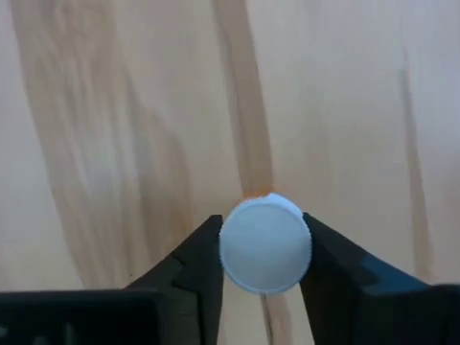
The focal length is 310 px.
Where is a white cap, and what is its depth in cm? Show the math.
Pixel: (234, 251)
Opposite edges: (253, 200), (277, 293)
Apparent span = √((277 − 253)² + (293 − 200)²) = 96 px
Real span ≈ 2.5 cm
Distance = focal length × real span ÷ apparent span = 310 × 2.5 ÷ 96 = 8.1 cm
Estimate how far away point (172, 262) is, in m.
0.071
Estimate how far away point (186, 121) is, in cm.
14.3
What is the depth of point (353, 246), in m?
0.079
